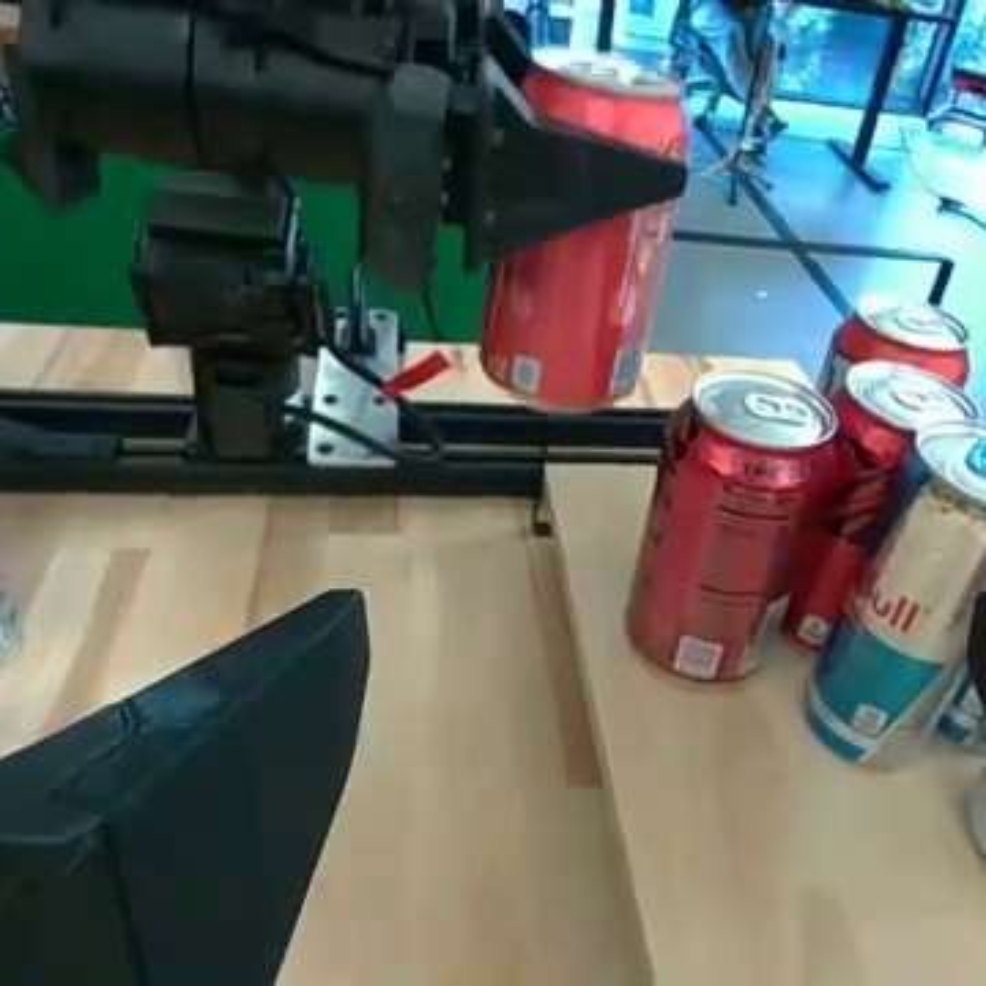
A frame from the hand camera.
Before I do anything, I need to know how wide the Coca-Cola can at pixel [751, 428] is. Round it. 6 cm
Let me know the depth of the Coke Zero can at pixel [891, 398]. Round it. 35 cm
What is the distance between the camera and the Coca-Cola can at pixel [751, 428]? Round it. 31 cm
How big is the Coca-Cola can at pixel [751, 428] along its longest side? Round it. 13 cm
